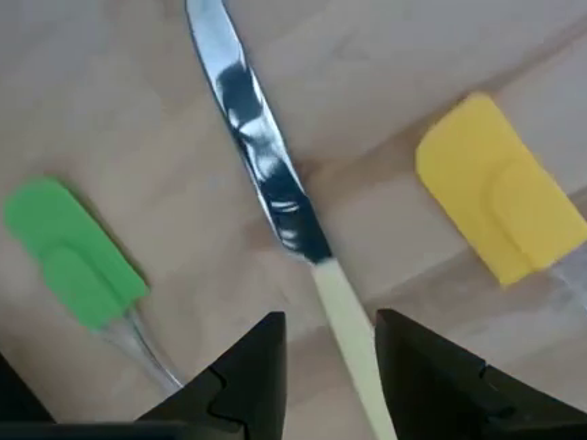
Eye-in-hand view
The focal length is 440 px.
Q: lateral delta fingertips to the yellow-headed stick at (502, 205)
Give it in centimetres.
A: right by 6.0 cm
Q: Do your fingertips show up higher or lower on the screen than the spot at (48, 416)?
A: higher
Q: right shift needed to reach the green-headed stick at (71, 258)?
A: no
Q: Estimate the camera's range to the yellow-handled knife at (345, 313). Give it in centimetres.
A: 16.6 cm
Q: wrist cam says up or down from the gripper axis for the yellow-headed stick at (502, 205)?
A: up
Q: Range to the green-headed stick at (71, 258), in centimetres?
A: 18.1 cm
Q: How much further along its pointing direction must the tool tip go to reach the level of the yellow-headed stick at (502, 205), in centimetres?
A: 4.3 cm
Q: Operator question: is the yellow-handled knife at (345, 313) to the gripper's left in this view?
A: no
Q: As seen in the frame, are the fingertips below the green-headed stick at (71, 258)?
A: yes
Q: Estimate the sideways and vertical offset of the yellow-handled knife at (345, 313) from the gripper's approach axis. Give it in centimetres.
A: right by 1.2 cm, then down by 2.4 cm
